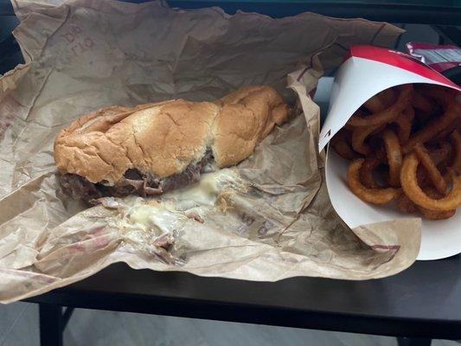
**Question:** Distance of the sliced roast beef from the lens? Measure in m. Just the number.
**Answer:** 0.581

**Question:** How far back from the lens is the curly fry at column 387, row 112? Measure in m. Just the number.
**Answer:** 0.571

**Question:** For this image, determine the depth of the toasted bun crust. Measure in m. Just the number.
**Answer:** 0.594

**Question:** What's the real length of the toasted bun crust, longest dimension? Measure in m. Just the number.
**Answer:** 0.186

